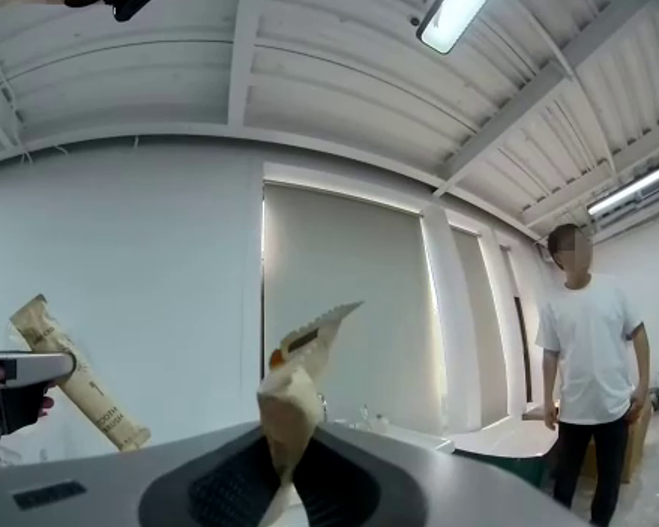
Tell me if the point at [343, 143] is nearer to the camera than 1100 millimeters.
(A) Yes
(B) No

B

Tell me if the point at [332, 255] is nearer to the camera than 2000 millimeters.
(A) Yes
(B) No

A

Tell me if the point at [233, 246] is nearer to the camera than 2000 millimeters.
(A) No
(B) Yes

B

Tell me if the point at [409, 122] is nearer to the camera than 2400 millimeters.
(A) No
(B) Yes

B

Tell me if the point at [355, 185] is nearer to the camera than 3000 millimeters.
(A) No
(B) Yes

B

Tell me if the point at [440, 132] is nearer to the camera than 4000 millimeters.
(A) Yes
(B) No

A

